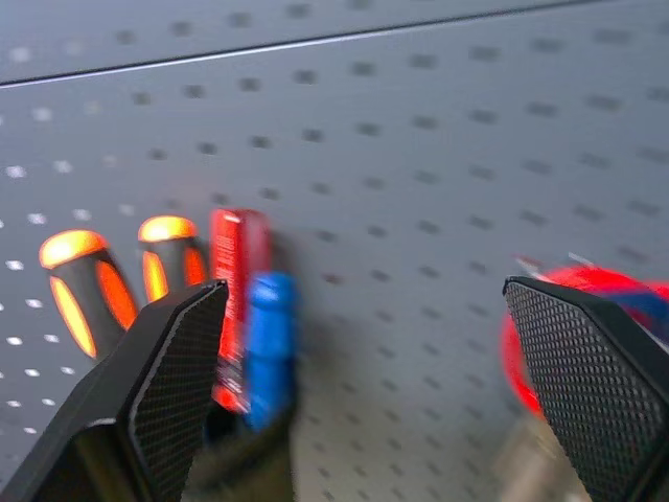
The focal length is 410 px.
Depth of the point at (271, 346) from the viewer? Measure in mm. Digits only. Answer: 173
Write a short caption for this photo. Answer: Gripper facing tools by a pegboard
The spot at (361, 67) and the spot at (233, 188): which of them is farther from the lens? Answer: spot at (233, 188)
Tell me how far into the scene the spot at (78, 400) sits, measured from the camera. Measure in mm. Digits only. Answer: 61
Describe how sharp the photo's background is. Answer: Blurry and out of focus
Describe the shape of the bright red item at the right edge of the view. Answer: It is curved, like part of a loop or ring.
The spot at (642, 196) — depth? Measure in mm. Digits only. Answer: 174
